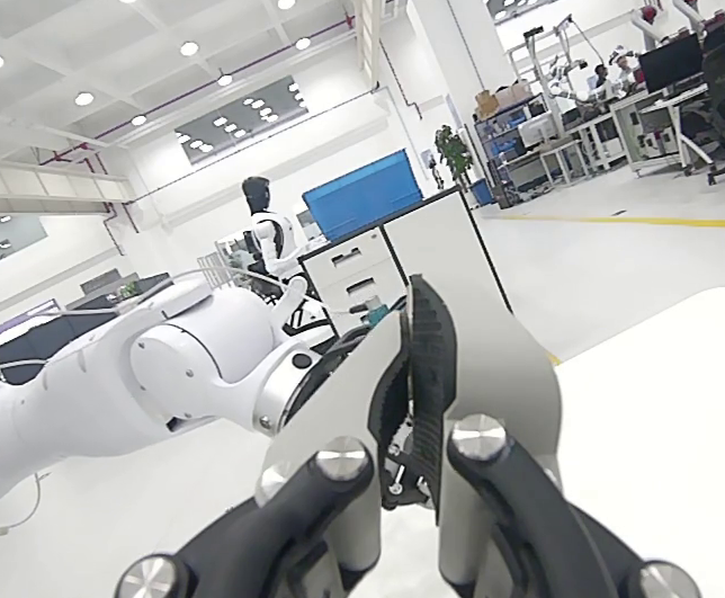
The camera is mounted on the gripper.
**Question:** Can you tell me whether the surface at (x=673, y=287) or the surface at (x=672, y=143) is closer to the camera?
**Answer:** surface at (x=673, y=287)

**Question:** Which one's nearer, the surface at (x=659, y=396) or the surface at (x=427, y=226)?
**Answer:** surface at (x=659, y=396)

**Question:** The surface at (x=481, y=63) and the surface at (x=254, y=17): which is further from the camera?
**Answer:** surface at (x=254, y=17)

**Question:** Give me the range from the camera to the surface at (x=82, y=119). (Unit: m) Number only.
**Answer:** 6.16

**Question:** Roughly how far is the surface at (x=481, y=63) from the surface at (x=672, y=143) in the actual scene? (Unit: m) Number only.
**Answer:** 1.82

